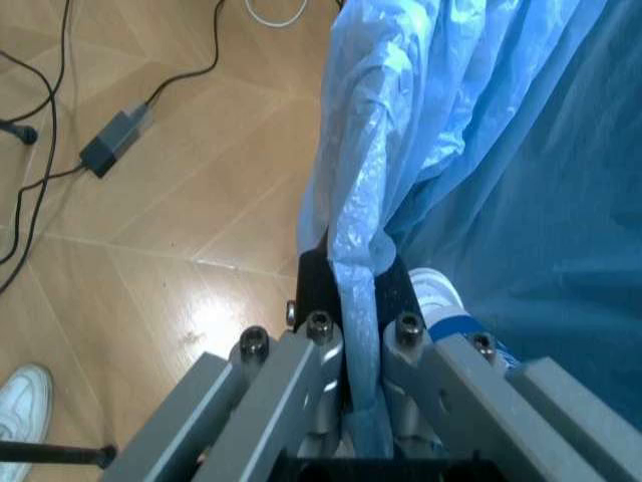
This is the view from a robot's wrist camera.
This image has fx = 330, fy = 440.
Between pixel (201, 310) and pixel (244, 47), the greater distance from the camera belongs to pixel (244, 47).
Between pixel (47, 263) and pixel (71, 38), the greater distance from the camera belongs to pixel (71, 38).
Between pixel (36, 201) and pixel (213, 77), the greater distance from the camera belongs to pixel (213, 77).
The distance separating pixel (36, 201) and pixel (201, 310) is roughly 41.3 centimetres.
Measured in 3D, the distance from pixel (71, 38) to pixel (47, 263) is 44.4 centimetres.
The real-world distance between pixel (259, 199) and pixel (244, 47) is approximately 34.6 centimetres.
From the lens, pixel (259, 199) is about 82.1 centimetres away.
